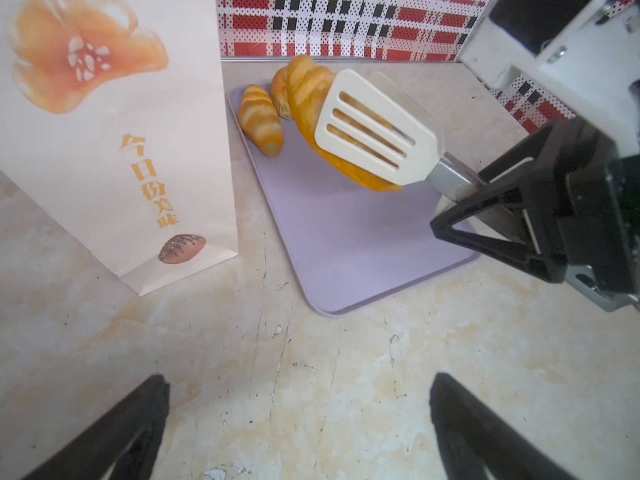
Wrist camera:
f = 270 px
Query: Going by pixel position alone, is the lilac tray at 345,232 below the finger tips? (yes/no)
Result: No
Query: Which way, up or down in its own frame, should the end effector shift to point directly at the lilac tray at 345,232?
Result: Down
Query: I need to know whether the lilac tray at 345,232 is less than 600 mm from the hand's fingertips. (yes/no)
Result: Yes
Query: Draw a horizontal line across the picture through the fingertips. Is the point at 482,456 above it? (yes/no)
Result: No
